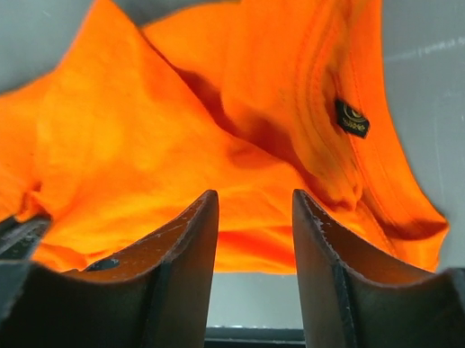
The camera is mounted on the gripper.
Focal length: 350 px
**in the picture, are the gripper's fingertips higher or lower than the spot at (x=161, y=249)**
higher

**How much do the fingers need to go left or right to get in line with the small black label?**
right by 4.5 centimeters

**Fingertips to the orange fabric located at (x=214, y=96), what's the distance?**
approximately 4.9 centimeters

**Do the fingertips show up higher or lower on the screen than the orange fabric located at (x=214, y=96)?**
lower

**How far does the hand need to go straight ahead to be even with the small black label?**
approximately 3.5 centimeters

